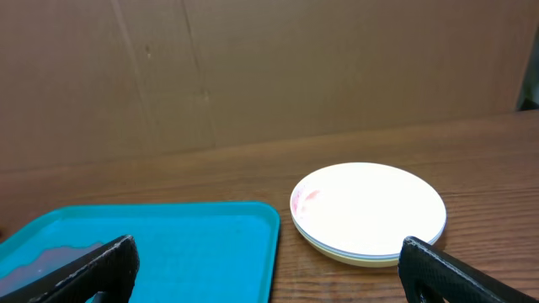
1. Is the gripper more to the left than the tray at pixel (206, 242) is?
no
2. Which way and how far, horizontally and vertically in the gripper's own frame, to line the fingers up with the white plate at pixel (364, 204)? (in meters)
right: 0.13 meters, down: 0.15 meters
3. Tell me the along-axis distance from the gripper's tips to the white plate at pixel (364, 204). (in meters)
0.24 meters
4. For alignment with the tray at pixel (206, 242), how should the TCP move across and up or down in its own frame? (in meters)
left: 0.08 meters, down: 0.19 meters
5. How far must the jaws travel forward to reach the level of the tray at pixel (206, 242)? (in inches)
8 inches
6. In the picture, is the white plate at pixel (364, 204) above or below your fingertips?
above
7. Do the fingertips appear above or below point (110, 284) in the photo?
above
